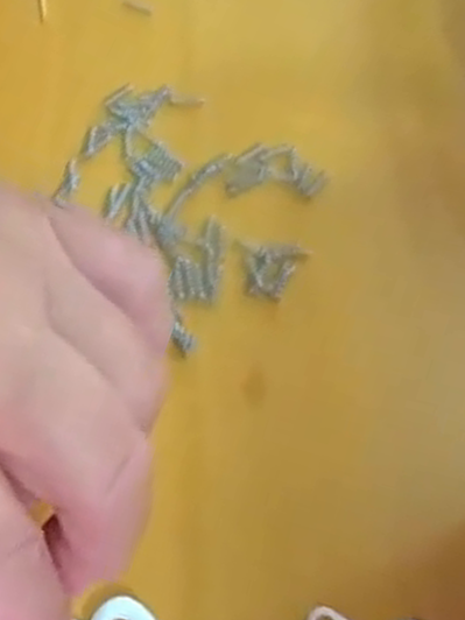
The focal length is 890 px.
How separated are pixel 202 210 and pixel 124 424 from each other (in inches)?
4.23

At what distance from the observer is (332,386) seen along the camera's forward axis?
24.9 centimetres

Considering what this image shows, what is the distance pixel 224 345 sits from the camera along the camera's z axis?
0.245 meters

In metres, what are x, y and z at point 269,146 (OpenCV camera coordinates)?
(0.012, -0.051, 0.277)

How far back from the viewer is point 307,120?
29.1 centimetres

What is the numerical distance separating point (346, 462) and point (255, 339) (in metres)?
0.038

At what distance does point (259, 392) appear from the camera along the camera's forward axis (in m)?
0.243

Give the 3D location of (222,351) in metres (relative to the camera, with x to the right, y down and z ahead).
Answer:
(-0.003, 0.010, 0.244)

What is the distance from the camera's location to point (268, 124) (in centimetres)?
28.6

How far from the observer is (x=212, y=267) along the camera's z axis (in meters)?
0.252

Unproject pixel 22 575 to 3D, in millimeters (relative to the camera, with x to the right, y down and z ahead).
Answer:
(-38, 47, 167)

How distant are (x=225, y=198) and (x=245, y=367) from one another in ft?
0.175

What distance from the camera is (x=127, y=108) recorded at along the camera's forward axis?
27.6cm

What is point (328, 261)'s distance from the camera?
26.6cm

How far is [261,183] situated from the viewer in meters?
0.271

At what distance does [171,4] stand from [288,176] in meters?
0.084
